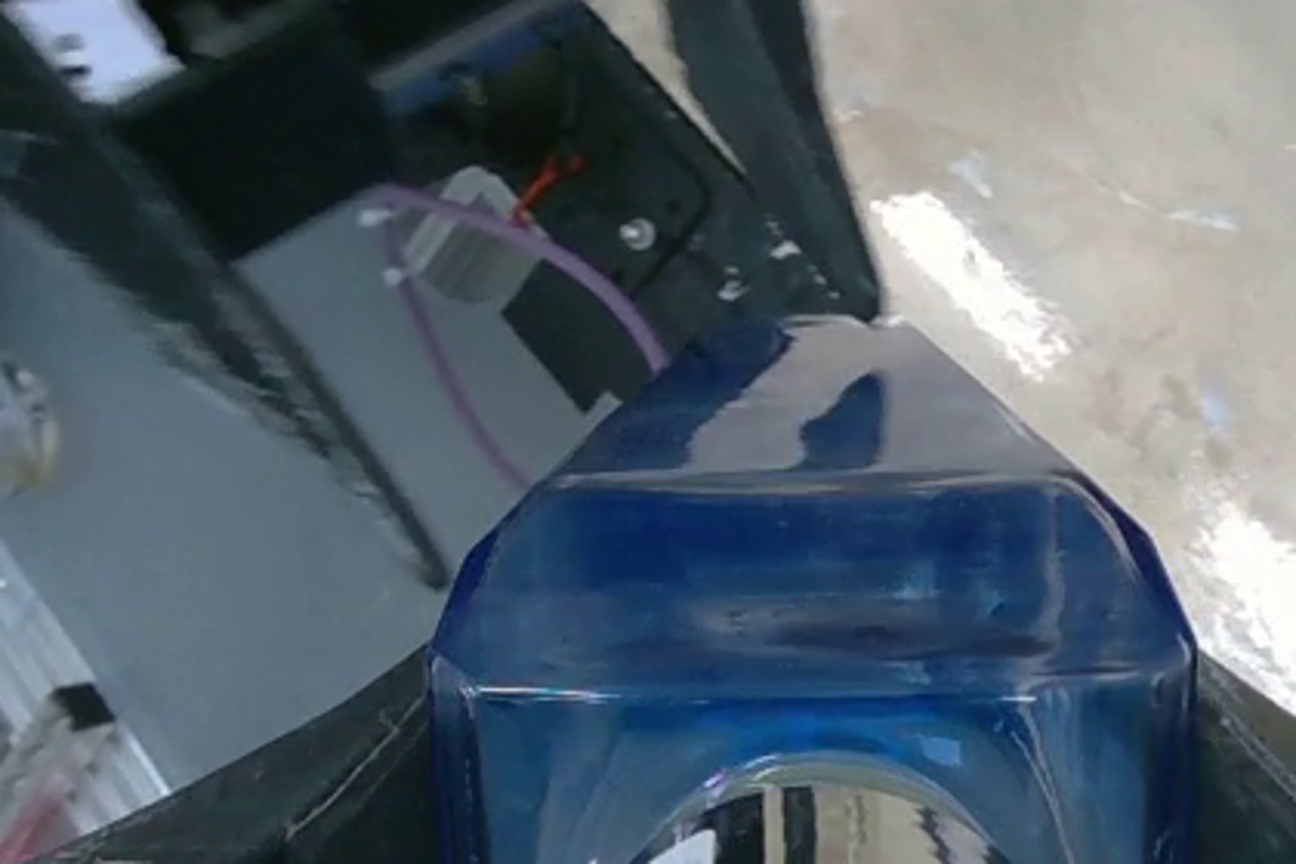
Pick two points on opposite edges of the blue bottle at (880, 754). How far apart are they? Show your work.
Real size ~ 6.5 cm
Endpoints: (439, 754), (1189, 754)
Size in the image = 1189 - 439 = 750 px
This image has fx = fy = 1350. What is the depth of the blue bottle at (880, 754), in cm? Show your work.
Depth = focal length * real size / size in the image = 1350 * 6.5 / 750 = 11.7 cm
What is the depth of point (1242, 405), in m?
0.486
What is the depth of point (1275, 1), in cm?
46.6
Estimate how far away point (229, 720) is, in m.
0.742
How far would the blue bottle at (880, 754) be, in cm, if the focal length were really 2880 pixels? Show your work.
Depth = focal length * real size / size in the image = 2880 * 6.5 / 750 = 25.0 cm
